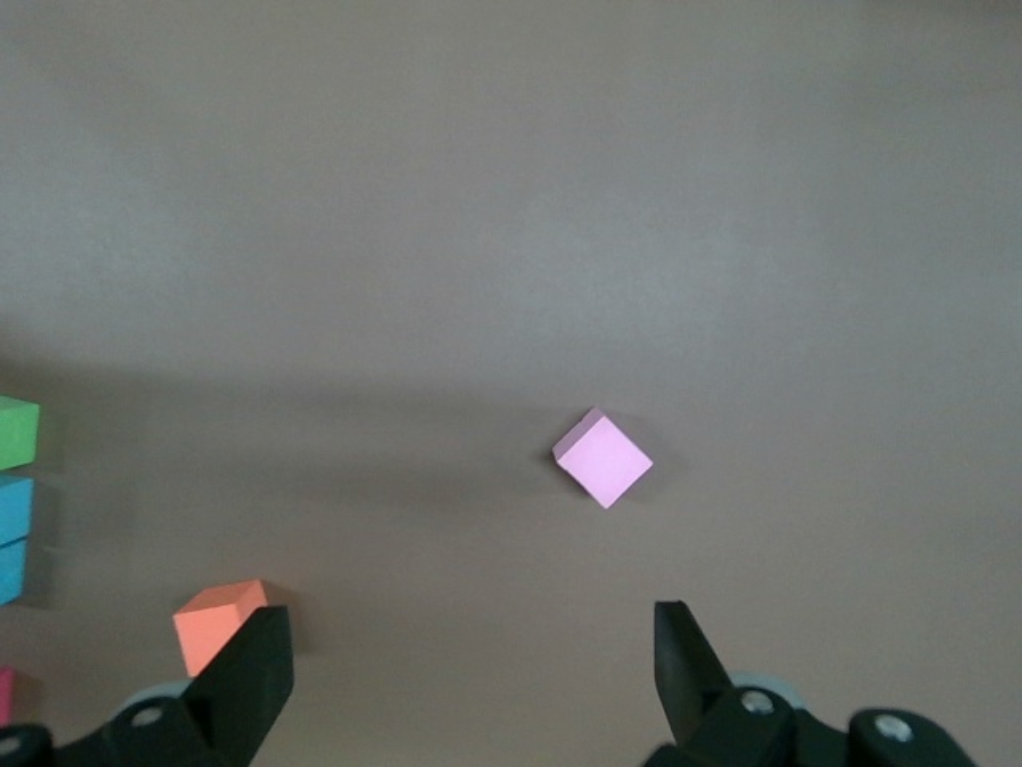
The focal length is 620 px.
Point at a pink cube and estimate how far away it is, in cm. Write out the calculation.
Pixel: (604, 462)
Endpoints: (578, 480), (623, 435)
Size in pixels = sqrt((623 - 578)**2 + (480 - 435)**2) = 64 px
Real size ~ 5.6 cm
Distance = focal length * real size / size in pixels = 620 * 5.6 / 64 = 54.2 cm
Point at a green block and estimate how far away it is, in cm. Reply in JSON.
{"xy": [19, 416], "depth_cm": 58.1}
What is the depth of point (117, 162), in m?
0.58
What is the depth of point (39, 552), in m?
0.62
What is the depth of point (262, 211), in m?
0.58
